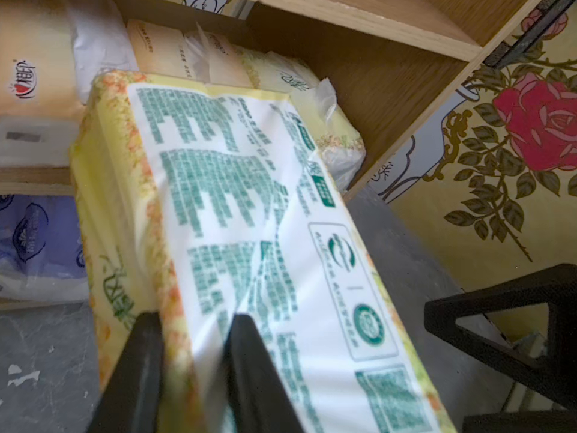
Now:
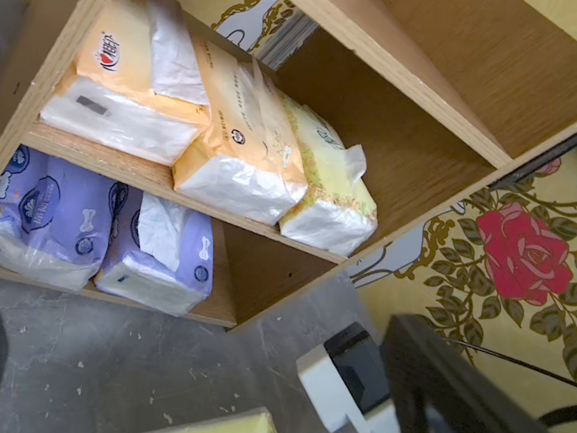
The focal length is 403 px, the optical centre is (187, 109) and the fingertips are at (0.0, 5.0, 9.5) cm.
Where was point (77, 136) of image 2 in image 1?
[25, 168]
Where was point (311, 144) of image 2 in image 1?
[276, 94]
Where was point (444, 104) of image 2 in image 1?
[382, 19]
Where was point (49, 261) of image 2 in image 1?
[51, 283]
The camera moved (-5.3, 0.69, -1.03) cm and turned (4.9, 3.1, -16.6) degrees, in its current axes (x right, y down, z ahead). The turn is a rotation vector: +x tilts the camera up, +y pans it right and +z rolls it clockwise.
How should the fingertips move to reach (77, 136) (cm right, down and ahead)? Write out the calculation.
Same point in image 1: (25, 168)
Lens distortion: small
Corrected for the turn = (25, 168) rotated by (-4.9, -3.1, 16.6) degrees = (-18, 151)
Disparity in x = -18 − 77 = -95 px
Pixels from centre = -18 − 187 = -205 px
Depth = (focal length × move right − pixels from centre × move ahead) / disparity = (403 × (-5.3) − (-205) × (-1.03)) / (-95) = (-2135.9 − 211.15) / (-95) = -2347.05 / (-95) = 24.7 cm
Right of the camera ≈ -6.7 cm
Down from the camera ≈ 1.5 cm
From the fingertips = (right, down, depth) − fingertips = (-6.7, 1.5, 24.7) − (0.0, 5.0, 9.5) = (-6.7, -3.5, 15.2) cm
Would the fingertips close on that exact spot? no
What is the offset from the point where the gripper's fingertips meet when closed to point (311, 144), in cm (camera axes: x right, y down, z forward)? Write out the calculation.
Same point in image 1: (276, 94)
Lens distortion: small
Corrected for the turn = (276, 94) rotated by (-4.9, -3.1, 16.6) degrees = (250, 151)
Disparity in x = 250 − 311 = -61 px
Pixels from centre = 250 − 187 = 63 px
Depth = (focal length × move right − pixels from centre × move ahead) / disparity = (403 × (-5.3) − 63 × (-1.03)) / (-61) = (-2135.9 − (-64.89)) / (-61) = -2071.01 / (-61) = 34.0 cm
Right of the camera ≈ 10.6 cm
Down from the camera ≈ 2.8 cm
From the fingertips = (right, down, depth) − fingertips = (10.6, 2.8, 34.0) − (0.0, 5.0, 9.5) = (10.6, -2.2, 24.5) cm
Would the fingertips close on that exact spot? no
